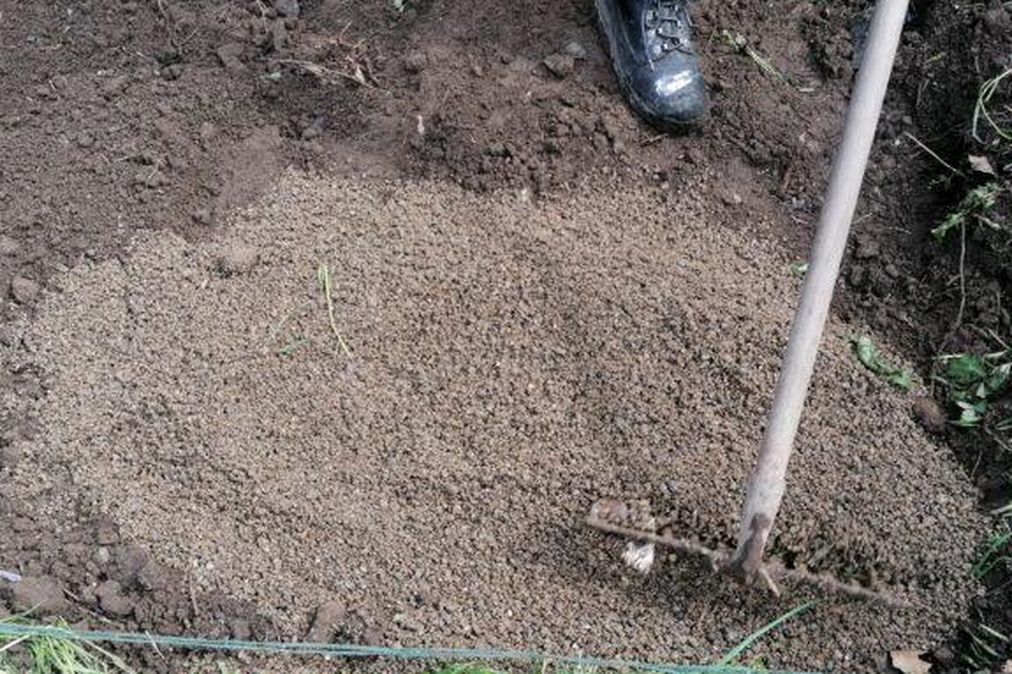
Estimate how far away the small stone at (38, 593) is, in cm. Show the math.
Edges: (9, 596), (66, 596)
Real span ≈ 11.0 cm
Apparent span = 66 − 9 = 57 px
Focal length ≈ 1110 px
Distance = focal length × real span / apparent span = 1110 × 11.0 / 57 = 214.2 cm
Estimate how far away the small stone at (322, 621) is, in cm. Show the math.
Edges: (336, 600), (316, 643)
Real span ≈ 9.0 cm
Apparent span = √((336 − 316)² + (643 − 600)²) = 47 px
Distance = focal length × real span / apparent span = 1110 × 9.0 / 47 = 212.6 cm
